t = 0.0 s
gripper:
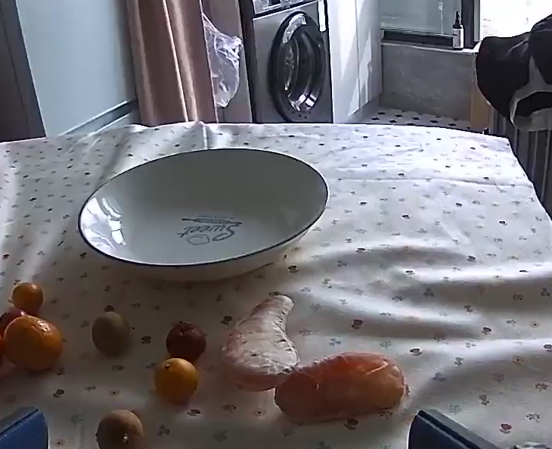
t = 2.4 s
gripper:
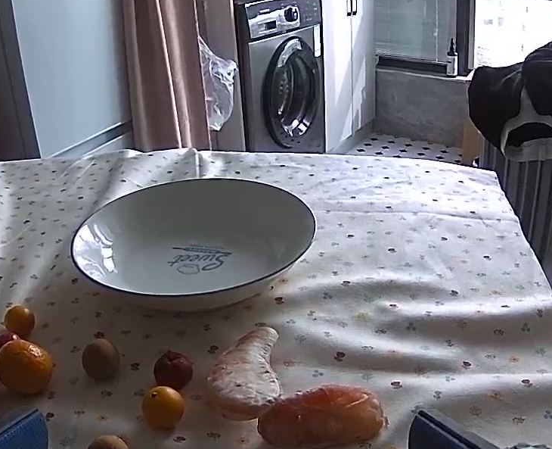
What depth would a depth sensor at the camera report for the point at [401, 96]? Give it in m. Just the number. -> 3.004
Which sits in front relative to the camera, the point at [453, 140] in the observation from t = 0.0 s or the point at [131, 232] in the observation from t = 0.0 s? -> point at [131, 232] in the observation from t = 0.0 s
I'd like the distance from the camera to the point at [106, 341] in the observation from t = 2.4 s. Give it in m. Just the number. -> 0.364
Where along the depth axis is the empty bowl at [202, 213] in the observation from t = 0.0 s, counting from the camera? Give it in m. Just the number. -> 0.514
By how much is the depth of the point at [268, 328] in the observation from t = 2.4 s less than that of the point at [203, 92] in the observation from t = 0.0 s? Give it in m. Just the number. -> 1.184
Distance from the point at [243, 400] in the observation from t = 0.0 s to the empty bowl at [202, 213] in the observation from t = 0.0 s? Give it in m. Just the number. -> 0.228
